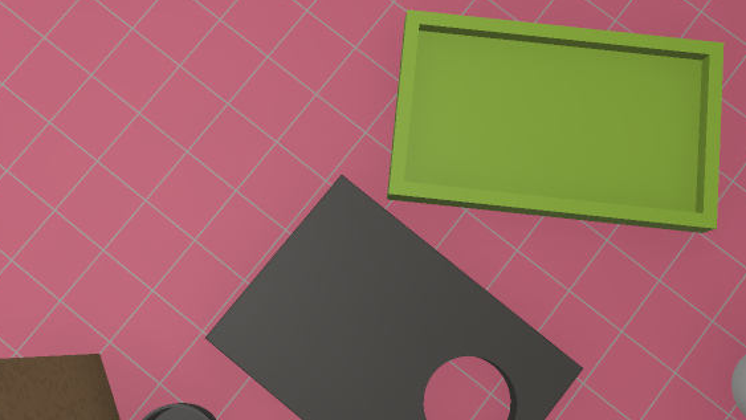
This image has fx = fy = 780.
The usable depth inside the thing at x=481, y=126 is 8 millimeters.
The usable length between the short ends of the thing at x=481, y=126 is 142 millimeters.
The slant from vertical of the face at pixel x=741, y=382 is 9°.
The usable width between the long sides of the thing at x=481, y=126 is 79 millimeters.
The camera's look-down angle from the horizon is 80°.
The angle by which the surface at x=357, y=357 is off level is 0°.
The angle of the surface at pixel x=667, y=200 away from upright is 90°.
